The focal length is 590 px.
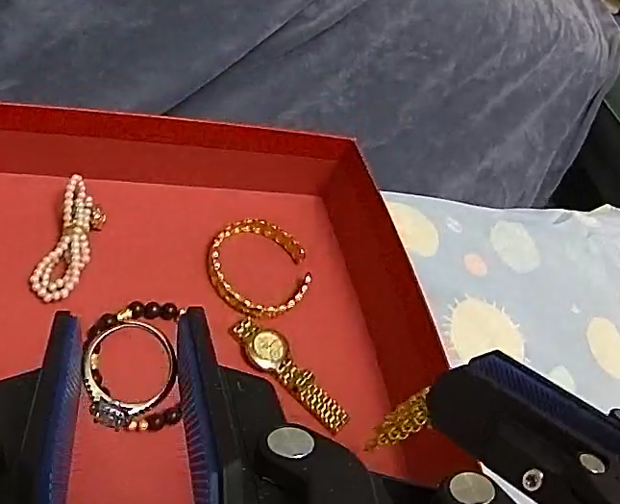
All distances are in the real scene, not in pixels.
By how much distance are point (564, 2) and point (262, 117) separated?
2.239 ft

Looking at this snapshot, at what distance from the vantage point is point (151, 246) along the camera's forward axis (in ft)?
0.984

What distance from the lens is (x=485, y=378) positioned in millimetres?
142

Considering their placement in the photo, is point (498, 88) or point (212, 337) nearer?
point (212, 337)

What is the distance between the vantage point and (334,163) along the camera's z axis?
0.357 metres

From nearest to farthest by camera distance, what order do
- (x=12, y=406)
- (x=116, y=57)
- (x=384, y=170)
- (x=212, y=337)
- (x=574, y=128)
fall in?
1. (x=12, y=406)
2. (x=212, y=337)
3. (x=116, y=57)
4. (x=384, y=170)
5. (x=574, y=128)

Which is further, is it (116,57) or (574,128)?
(574,128)

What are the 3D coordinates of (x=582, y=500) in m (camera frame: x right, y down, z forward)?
(0.060, 0.051, 0.108)

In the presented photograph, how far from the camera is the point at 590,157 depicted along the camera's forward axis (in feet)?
3.736

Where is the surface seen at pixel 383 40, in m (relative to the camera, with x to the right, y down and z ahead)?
(0.114, -0.290, 0.806)

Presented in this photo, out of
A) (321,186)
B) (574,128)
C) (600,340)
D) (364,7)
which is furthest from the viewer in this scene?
(574,128)

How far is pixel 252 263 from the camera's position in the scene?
32.2 centimetres

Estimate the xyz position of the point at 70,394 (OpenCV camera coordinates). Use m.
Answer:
(-0.039, 0.025, 0.093)

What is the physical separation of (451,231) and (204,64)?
16.83 inches

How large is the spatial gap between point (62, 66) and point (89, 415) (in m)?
0.533

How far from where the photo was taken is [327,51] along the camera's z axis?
2.557ft

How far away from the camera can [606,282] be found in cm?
48.2

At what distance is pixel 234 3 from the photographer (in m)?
0.682

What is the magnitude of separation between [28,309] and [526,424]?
214 mm

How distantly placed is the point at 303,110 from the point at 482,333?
0.513 m

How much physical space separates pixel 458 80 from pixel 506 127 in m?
0.158

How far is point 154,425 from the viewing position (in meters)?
0.243

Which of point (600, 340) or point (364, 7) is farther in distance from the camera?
point (364, 7)
